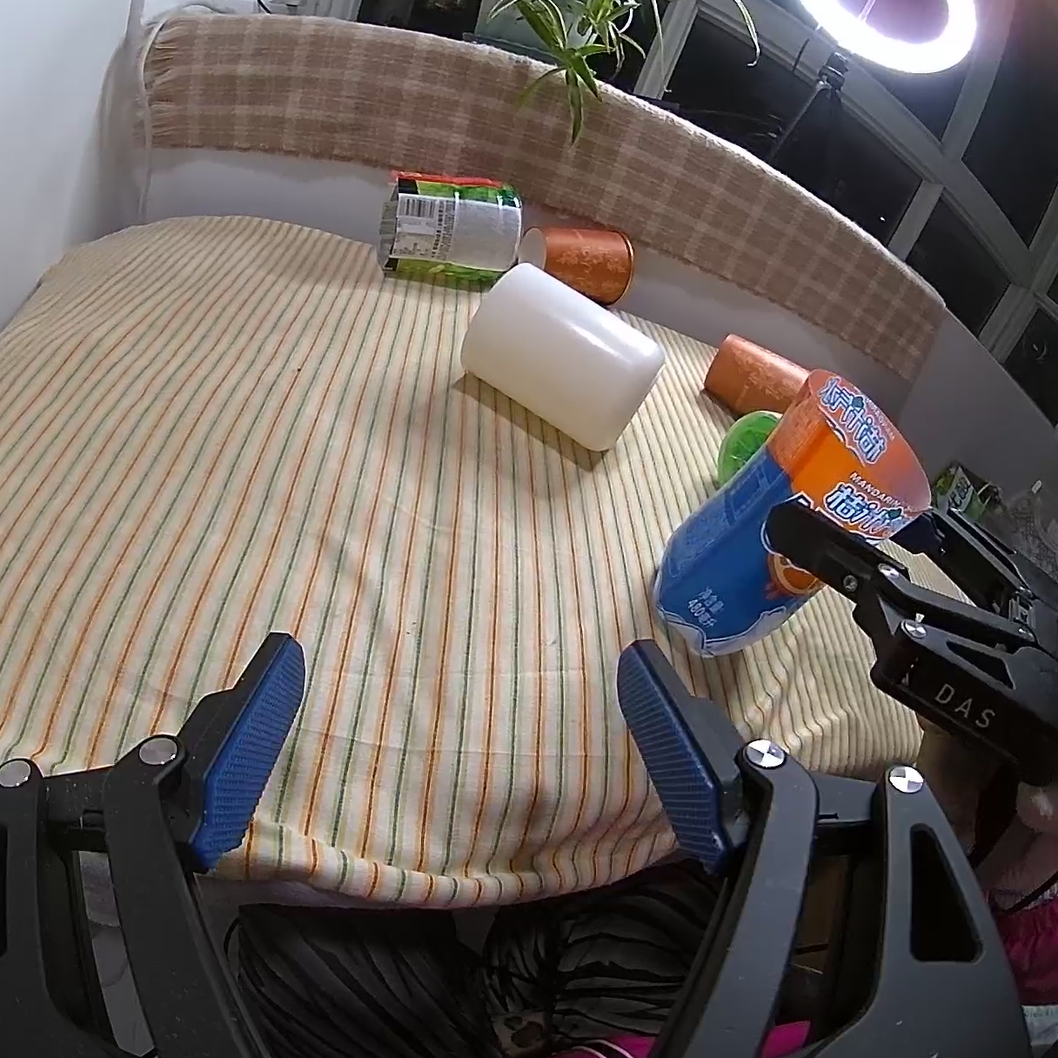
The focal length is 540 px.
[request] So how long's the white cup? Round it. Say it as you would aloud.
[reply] Nine centimetres.
